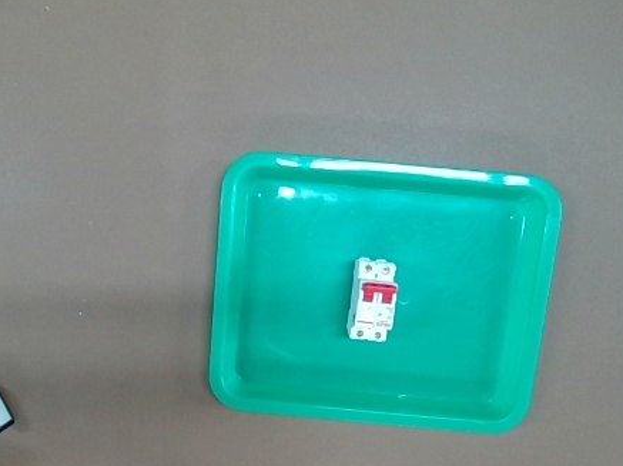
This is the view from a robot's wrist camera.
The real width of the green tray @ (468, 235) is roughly 333 mm.
